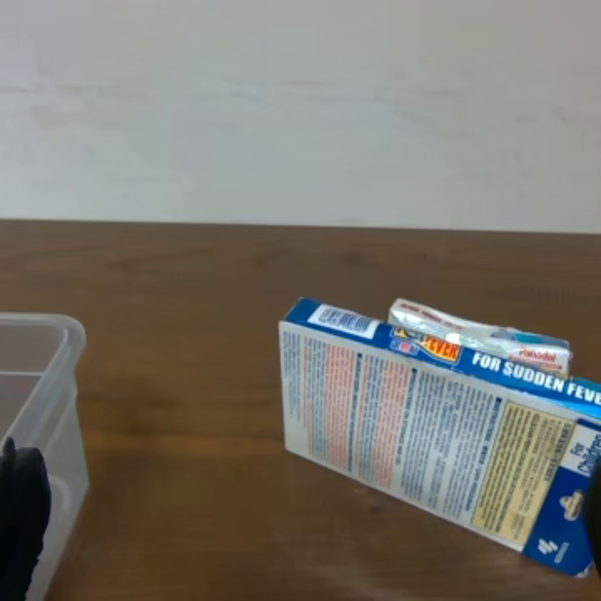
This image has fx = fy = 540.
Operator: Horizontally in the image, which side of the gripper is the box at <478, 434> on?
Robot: right
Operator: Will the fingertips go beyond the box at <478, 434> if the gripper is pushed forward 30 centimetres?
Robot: yes
